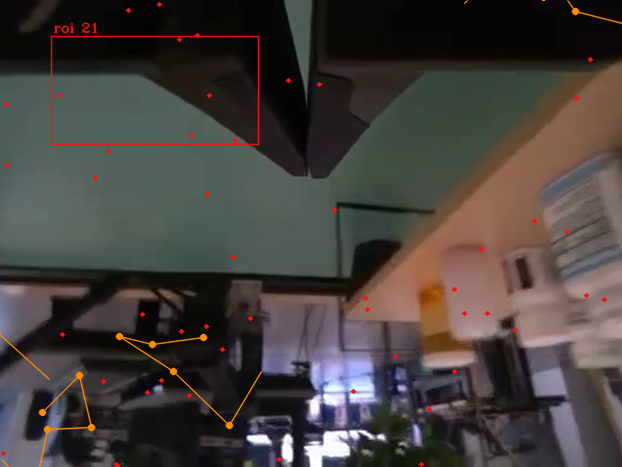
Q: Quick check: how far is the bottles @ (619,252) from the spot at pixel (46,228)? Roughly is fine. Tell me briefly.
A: 24 in or so.
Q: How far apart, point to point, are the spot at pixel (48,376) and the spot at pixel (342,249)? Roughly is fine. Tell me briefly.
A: About 38 in, straight-line.
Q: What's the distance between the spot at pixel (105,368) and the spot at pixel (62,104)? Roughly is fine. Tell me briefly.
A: Straight line: 35 in.
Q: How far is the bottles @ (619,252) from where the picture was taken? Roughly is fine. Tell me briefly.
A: Depth: 7 in.
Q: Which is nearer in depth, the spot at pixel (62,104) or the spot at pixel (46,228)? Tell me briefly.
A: That would be the spot at pixel (62,104).
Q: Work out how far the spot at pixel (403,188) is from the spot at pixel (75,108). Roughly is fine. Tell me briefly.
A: roughly 13 in
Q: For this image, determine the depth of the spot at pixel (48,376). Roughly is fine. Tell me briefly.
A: I'd estimate 45 in.
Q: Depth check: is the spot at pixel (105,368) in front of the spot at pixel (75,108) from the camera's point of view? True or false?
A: False.
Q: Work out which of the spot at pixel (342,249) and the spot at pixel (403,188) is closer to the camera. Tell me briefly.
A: Should be the spot at pixel (403,188).
